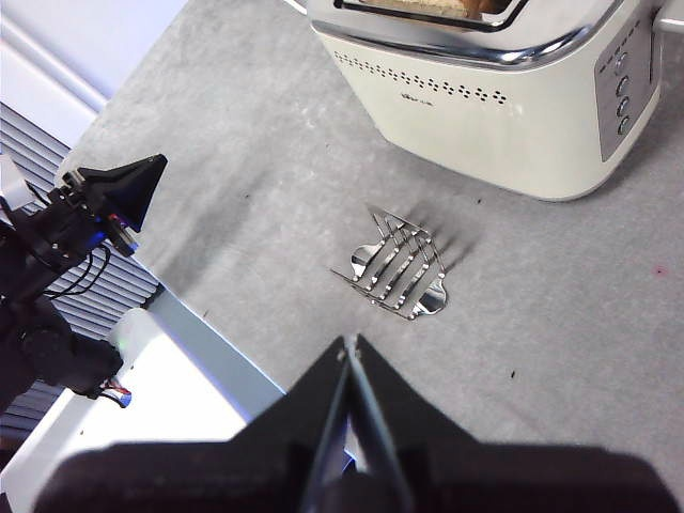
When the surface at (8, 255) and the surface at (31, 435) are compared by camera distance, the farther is the surface at (31, 435).
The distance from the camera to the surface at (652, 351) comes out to 34.0 cm.
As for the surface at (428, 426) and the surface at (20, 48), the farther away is the surface at (20, 48).
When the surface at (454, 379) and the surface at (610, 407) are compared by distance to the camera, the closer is the surface at (610, 407).
